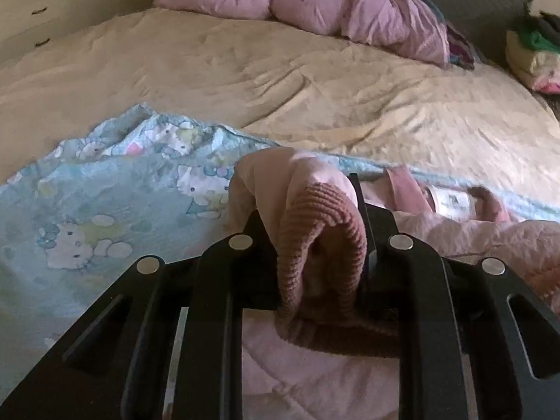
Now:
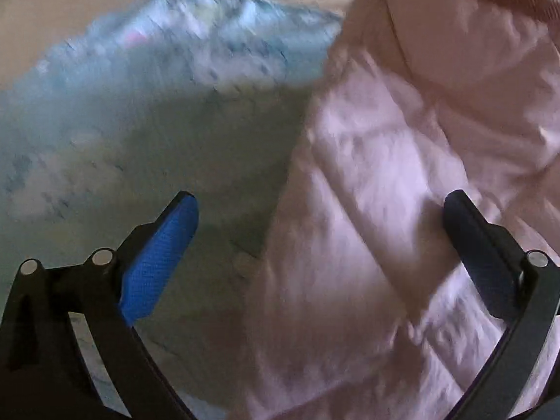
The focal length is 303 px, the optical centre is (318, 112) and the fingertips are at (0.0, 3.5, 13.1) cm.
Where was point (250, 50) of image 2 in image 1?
[218, 173]
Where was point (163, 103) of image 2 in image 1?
[158, 203]
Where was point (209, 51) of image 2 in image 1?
[189, 170]
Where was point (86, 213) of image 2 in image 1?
[108, 271]
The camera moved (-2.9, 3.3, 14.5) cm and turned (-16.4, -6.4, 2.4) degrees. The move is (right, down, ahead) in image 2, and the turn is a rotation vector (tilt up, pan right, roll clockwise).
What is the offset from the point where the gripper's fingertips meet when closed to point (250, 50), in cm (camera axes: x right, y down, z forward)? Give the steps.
Match in image 1: (218, 173)
Lens distortion: too large to triangulate
Depth ≈ 29.7 cm
Right of the camera ≈ -6.9 cm
Down from the camera ≈ -6.3 cm
Offset = (right, down, depth) - fingertips = (-6.9, -6.3, 29.7) - (0.0, 3.5, 13.1) = (-6.9, -9.8, 16.6) cm
Would the fingertips close on that exact spot? no
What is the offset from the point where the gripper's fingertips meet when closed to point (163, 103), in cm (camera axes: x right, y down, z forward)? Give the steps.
Match in image 1: (158, 203)
Lens distortion: too large to triangulate
Depth ≈ 24.6 cm
Right of the camera ≈ -13.9 cm
Down from the camera ≈ -0.8 cm
Offset = (right, down, depth) - fingertips = (-13.9, -0.8, 24.6) - (0.0, 3.5, 13.1) = (-13.9, -4.3, 11.5) cm
Would the fingertips close on that exact spot? no
